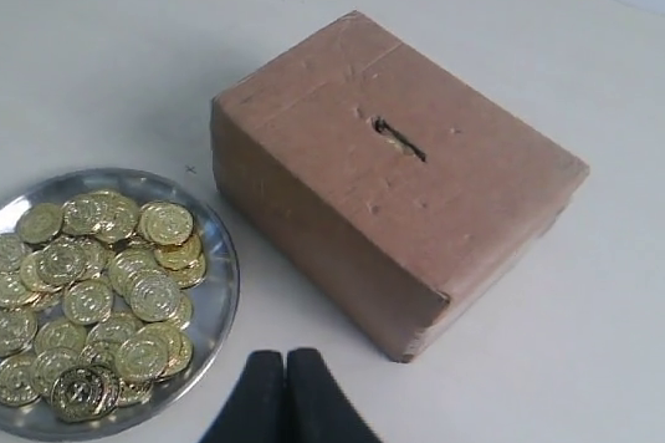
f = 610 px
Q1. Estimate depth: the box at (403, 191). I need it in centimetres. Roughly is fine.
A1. 35 centimetres

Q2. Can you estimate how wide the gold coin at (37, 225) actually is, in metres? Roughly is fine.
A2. 0.03 metres

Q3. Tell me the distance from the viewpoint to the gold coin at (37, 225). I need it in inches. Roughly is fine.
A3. 18 inches

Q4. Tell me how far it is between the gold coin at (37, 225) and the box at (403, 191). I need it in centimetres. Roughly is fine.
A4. 26 centimetres

